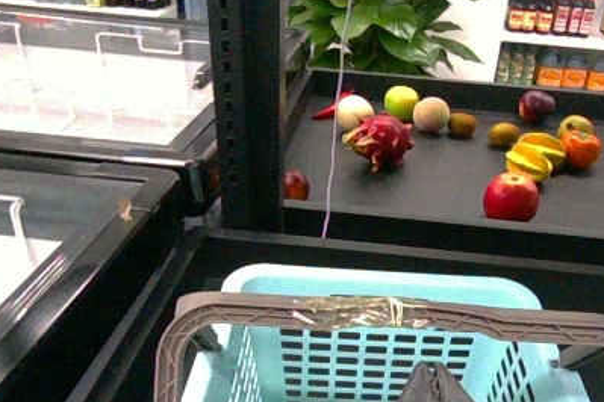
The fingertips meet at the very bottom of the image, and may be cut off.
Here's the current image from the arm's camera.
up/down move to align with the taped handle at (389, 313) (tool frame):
0.12 m down
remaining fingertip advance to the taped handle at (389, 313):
0.20 m
